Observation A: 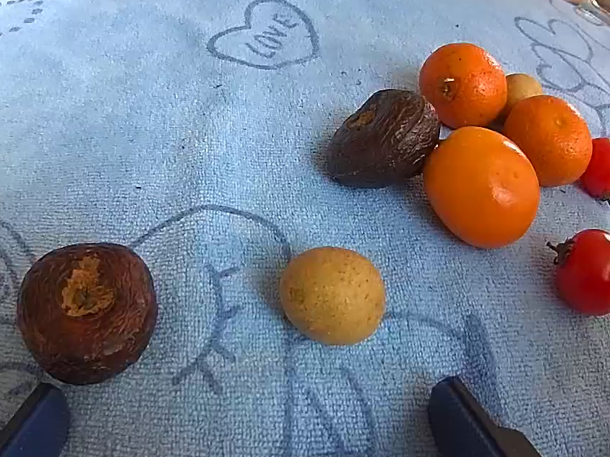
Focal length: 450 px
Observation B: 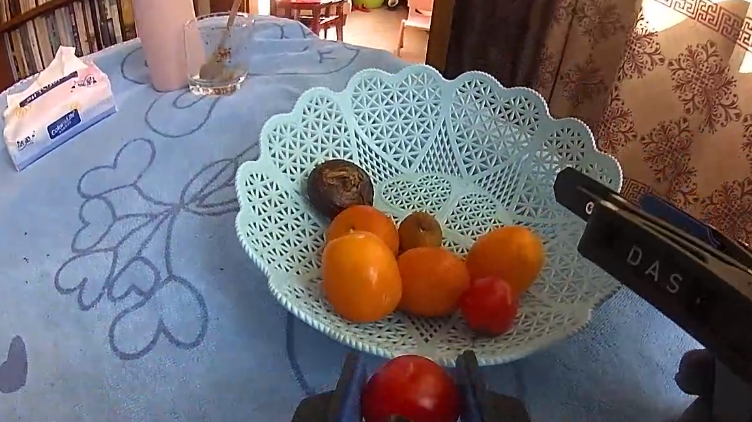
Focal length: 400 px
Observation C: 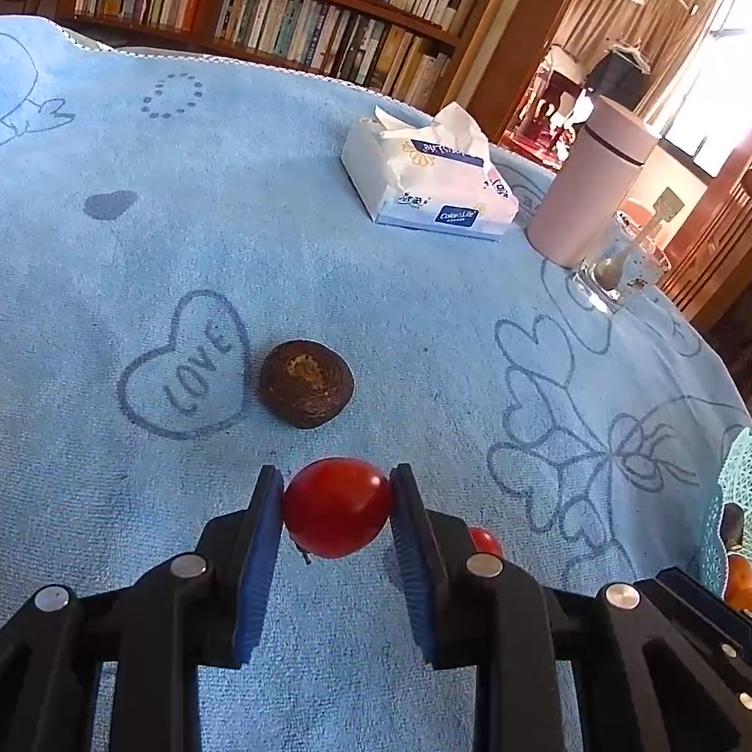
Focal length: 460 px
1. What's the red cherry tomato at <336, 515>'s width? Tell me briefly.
Around 0.030 m, I'd say.
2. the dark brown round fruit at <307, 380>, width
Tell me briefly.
Somewhere near 0.039 m.
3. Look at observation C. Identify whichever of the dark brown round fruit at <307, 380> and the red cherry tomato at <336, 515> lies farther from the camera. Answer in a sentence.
The dark brown round fruit is deeper.
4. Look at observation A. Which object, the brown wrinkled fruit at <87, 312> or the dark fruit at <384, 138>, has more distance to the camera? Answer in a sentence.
I think the dark fruit.
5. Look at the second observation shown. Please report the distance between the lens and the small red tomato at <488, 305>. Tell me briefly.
Close to 0.175 m.
